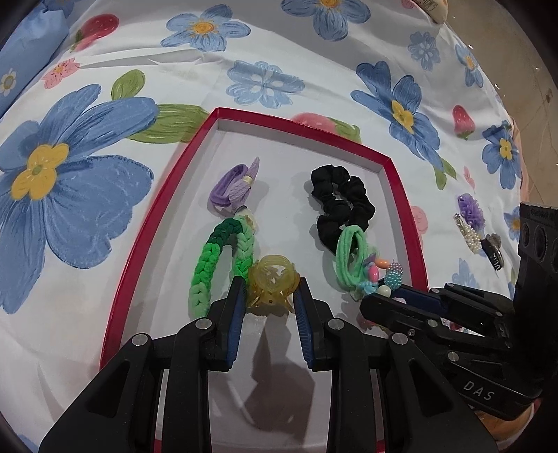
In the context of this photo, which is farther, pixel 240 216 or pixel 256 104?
pixel 256 104

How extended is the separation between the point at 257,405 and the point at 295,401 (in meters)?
0.025

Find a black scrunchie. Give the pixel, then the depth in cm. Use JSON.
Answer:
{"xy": [344, 206], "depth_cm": 16.7}

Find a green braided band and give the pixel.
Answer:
(207, 261)

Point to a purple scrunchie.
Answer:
(469, 206)

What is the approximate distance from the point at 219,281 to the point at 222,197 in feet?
0.201

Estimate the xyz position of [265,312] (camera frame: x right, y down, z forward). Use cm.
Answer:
(-0.2, 5.4, 13.3)

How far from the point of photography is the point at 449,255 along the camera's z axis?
0.213m

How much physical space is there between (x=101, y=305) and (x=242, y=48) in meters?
0.375

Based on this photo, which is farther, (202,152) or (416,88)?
(416,88)

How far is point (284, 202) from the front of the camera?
0.606 feet

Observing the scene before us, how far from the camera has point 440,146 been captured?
0.387 m

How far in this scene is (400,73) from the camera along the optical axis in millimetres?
320

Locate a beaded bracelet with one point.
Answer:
[382,277]

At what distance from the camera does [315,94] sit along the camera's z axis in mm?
273

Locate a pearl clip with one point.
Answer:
[469,233]

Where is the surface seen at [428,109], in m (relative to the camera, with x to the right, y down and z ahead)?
(0.413, -0.310, 0.376)

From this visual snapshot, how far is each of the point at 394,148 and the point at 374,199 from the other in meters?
0.138

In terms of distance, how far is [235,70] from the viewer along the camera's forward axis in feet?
0.809

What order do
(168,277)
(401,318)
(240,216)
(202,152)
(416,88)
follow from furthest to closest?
(416,88) → (202,152) → (240,216) → (168,277) → (401,318)

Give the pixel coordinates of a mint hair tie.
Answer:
(349, 260)

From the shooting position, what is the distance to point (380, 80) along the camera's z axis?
33.3 centimetres

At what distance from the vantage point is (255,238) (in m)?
0.161
